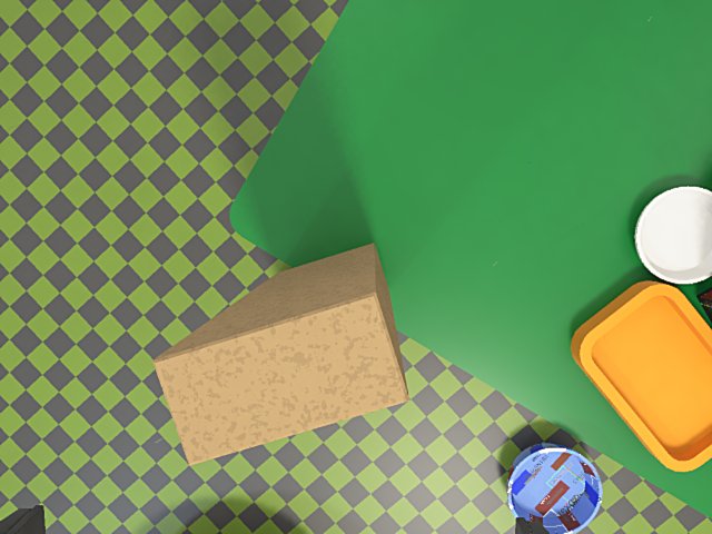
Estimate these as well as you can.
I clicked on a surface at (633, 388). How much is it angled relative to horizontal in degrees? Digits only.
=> 0
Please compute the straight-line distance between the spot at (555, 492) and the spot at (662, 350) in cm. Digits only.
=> 11.0
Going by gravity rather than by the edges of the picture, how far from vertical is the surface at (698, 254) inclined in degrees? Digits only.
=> 90
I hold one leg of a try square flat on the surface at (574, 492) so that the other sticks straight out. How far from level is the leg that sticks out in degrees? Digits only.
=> 90
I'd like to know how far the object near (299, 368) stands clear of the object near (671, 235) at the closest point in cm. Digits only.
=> 14.8
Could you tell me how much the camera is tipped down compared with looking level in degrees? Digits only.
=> 84
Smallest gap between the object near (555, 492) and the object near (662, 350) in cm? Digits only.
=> 3.3
